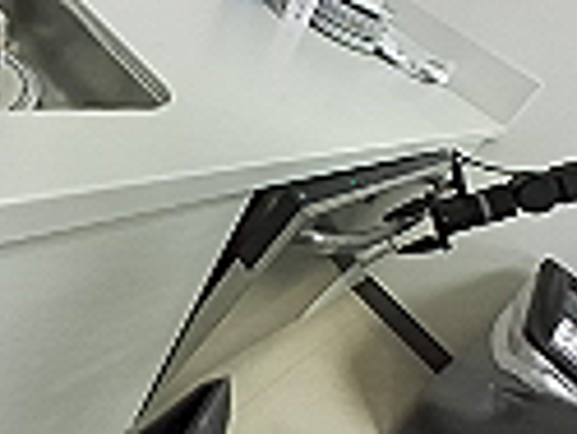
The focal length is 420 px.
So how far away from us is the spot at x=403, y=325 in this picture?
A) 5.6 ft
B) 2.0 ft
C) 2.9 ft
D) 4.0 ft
A) 5.6 ft
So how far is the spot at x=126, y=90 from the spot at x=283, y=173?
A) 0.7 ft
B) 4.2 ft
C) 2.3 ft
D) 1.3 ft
A) 0.7 ft
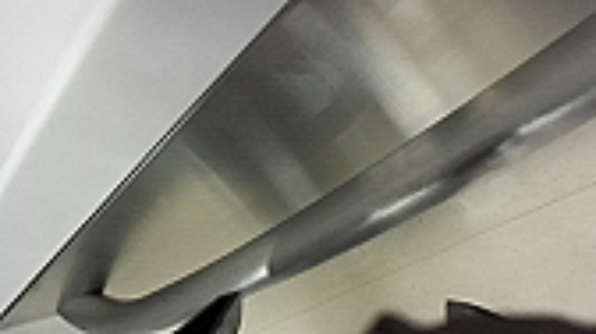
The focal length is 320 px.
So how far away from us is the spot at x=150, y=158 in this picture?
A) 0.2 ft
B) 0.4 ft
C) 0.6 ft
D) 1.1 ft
B) 0.4 ft
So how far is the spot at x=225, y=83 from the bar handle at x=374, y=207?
0.2 ft
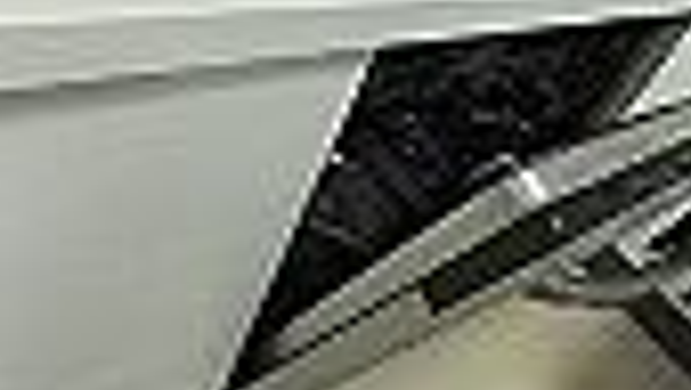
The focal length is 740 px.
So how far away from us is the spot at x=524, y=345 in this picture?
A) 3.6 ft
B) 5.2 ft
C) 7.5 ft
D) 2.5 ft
B) 5.2 ft
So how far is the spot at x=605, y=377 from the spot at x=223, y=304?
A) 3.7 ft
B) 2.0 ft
A) 3.7 ft
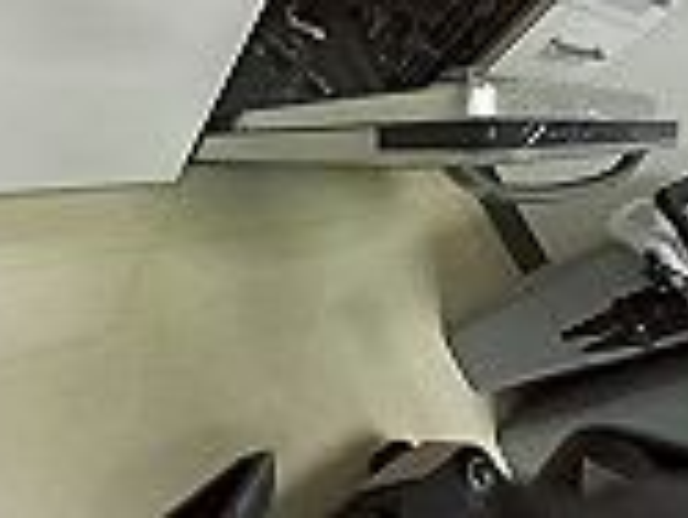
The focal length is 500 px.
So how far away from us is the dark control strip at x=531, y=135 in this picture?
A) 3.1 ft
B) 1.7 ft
B) 1.7 ft
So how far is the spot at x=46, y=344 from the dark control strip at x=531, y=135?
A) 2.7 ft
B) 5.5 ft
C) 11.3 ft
A) 2.7 ft
